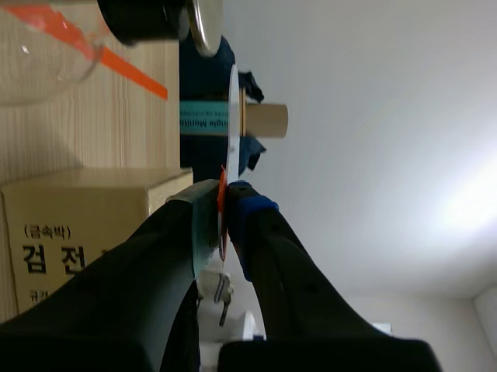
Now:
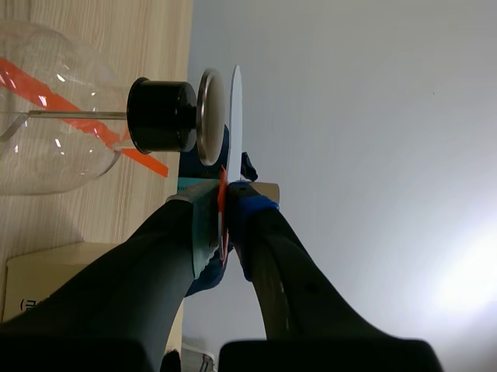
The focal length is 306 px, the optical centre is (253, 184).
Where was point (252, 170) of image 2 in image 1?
[258, 90]
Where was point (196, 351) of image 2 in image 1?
[214, 271]
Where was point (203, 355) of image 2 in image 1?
[220, 274]
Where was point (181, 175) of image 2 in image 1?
[183, 98]
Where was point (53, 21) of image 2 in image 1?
out of view
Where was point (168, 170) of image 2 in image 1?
[167, 92]
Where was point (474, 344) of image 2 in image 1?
[472, 257]
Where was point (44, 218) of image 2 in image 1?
[35, 142]
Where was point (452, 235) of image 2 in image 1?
[463, 156]
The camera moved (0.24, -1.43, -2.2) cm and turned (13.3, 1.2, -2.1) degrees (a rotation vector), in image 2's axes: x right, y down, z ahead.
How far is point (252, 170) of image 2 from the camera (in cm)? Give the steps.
Match in image 1: (258, 90)
Lens distortion: small
Without the rotation = (258, 90) rotated by (-13.3, -1.2, 2.1) degrees = (254, 164)
Parallax in y = 164 - 170 = -6 px, too small to triangulate
Depth ≈ 77.2 cm
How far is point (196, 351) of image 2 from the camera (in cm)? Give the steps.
Match in image 1: (214, 271)
Lens distortion: small
Without the rotation = (214, 271) rotated by (-13.3, -1.2, 2.1) degrees = (198, 353)
Parallax in x = 198 - 196 = 2 px, too small to triangulate
Depth ≈ 203.8 cm
